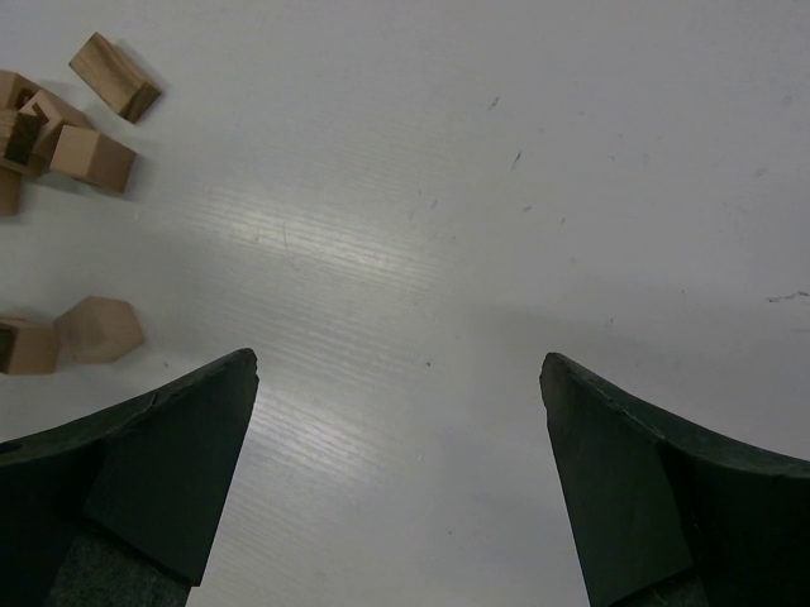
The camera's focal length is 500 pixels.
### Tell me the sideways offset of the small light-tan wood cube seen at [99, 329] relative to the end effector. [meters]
Probably 0.176 m to the left.

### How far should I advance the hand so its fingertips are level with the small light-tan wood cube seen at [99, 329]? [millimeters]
85 mm or so.

